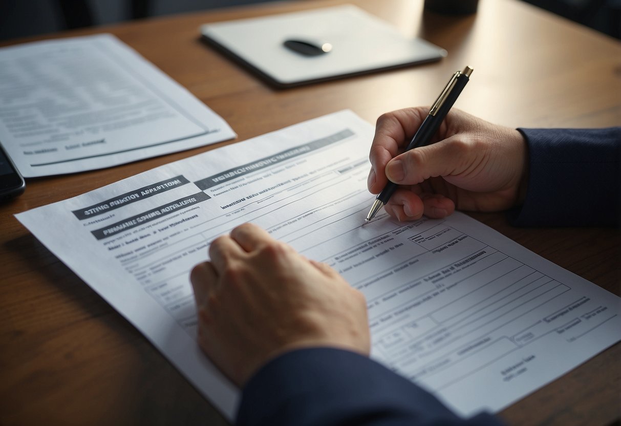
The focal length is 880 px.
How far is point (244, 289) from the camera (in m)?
0.51
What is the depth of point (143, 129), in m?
0.69
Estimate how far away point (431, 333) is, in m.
0.51
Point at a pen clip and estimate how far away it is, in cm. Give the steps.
Position in the image: (445, 93)
Edge pixels: (430, 114), (459, 70)
Size in the image = √((459 - 430)² + (114 - 70)²) = 53 px
True size ≈ 3.7 cm
Distance from the camera = focal length × true size / size in the image = 880 × 3.7 / 53 = 61.4 cm
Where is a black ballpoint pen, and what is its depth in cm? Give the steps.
Position in the image: (427, 128)
Edge pixels: (365, 221), (468, 66)
Size in the image = √((468 - 365)² + (221 - 66)²) = 186 px
True size ≈ 13.1 cm
Distance from the camera = focal length × true size / size in the image = 880 × 13.1 / 186 = 62.0 cm
